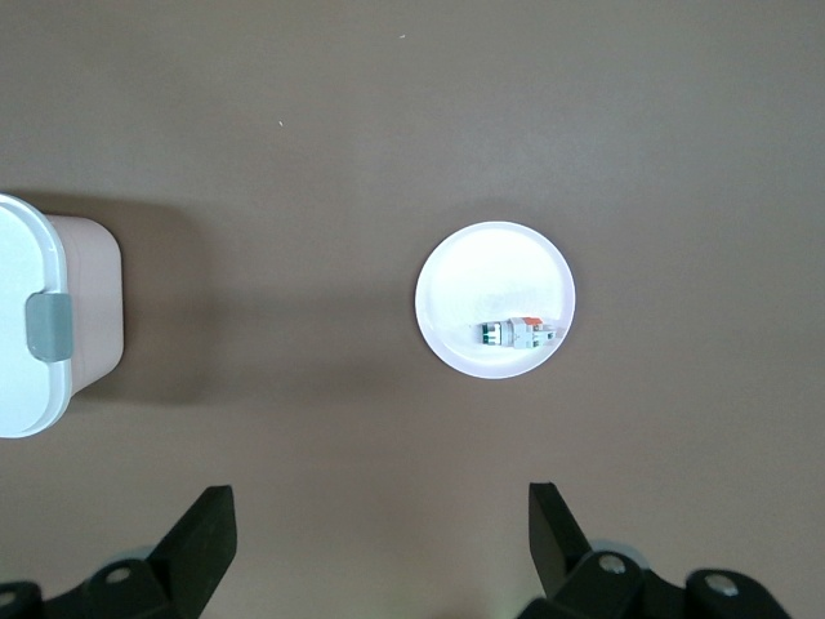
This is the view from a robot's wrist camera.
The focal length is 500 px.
What's the plate's width? A rough figure will do. Looks like 18 cm.
i need the depth for the plate
A rough figure will do. It's roughly 58 cm from the lens.
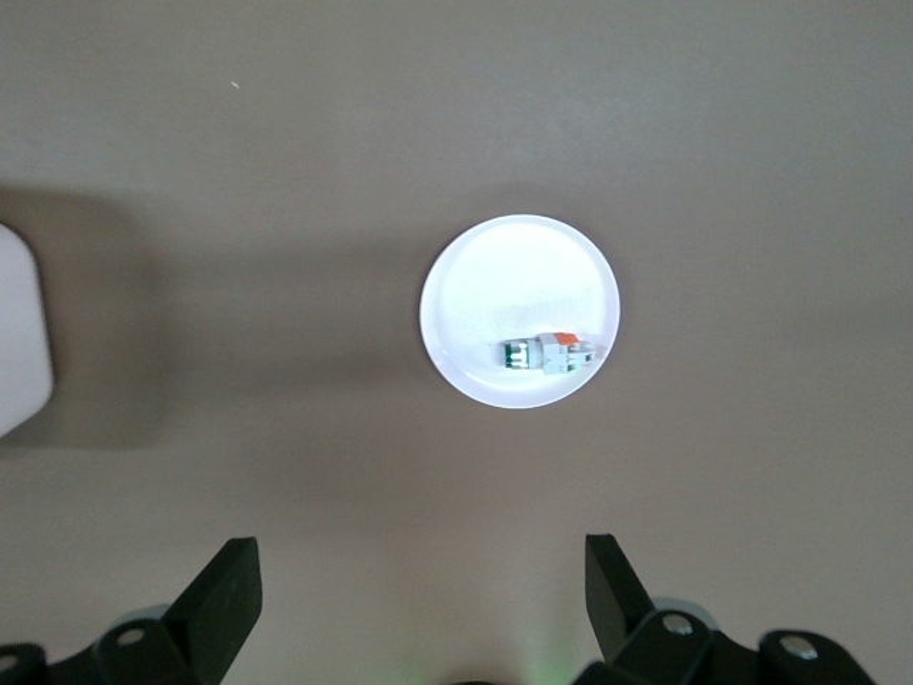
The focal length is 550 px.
i need the depth for the plate at (521,277)
A rough figure will do. It's roughly 51 cm from the lens.
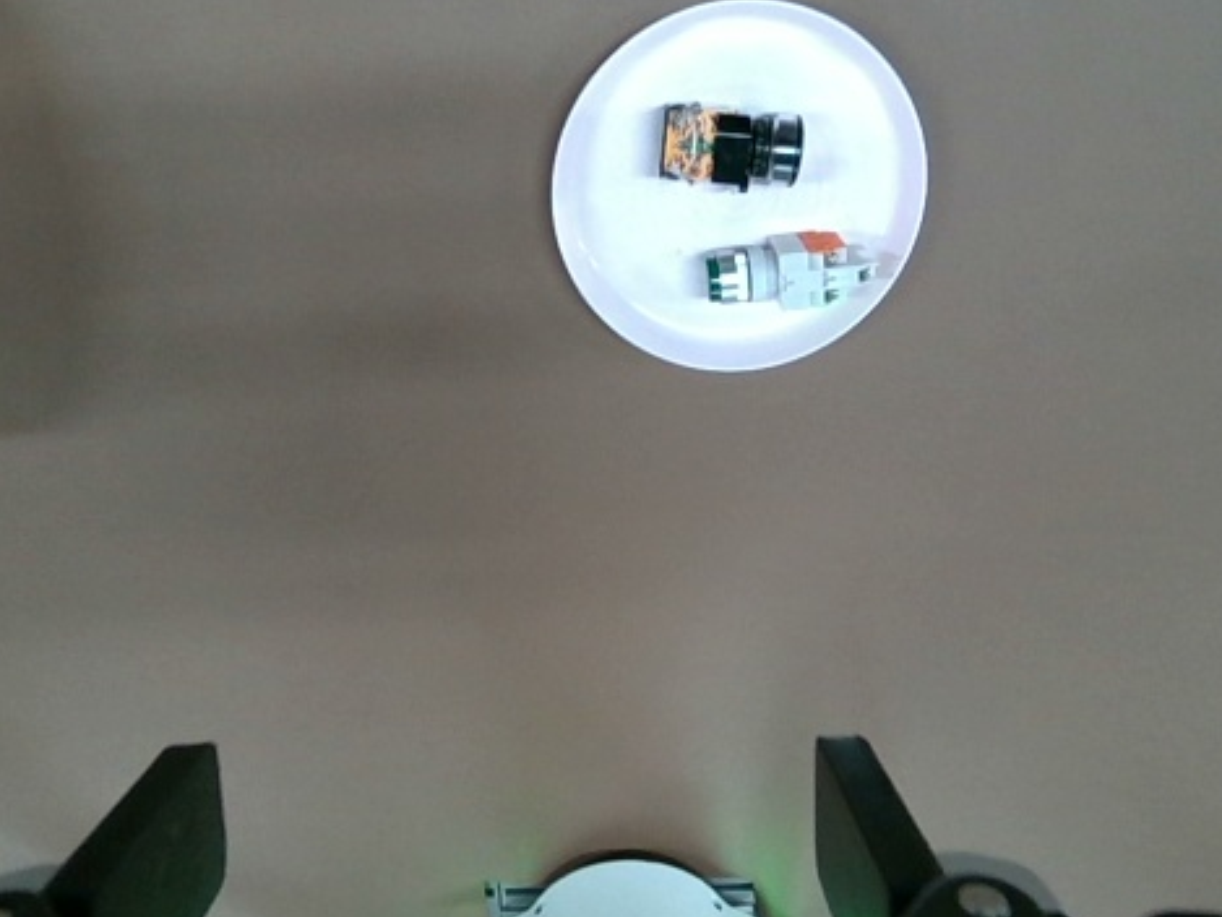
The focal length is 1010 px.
i need the depth for the plate
A rough figure will do. It's roughly 51 cm from the lens.
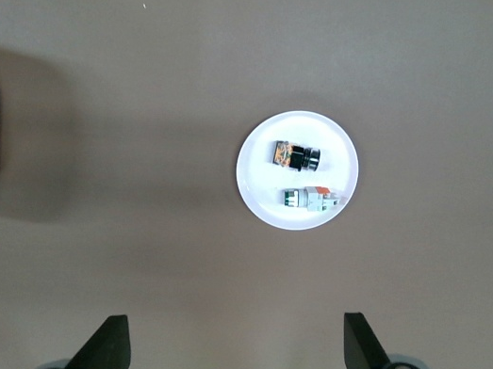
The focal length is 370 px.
i need the depth for the plate at (263,181)
A rough figure will do. It's roughly 56 cm from the lens.
